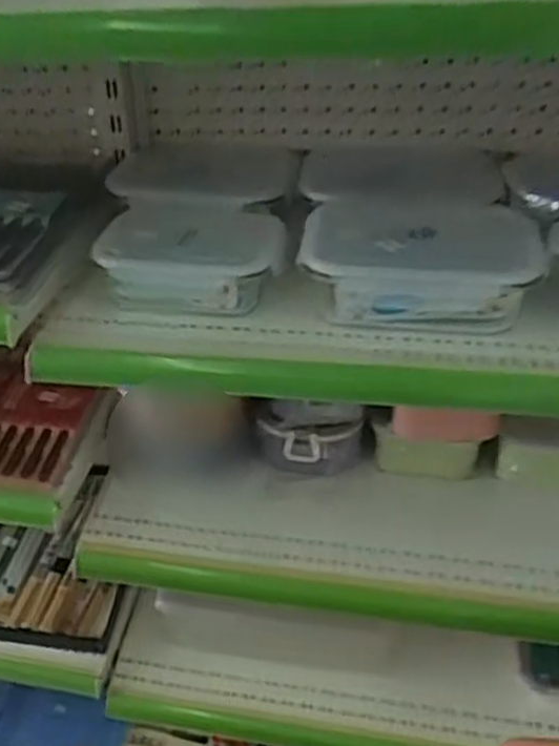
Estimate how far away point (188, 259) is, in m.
0.716
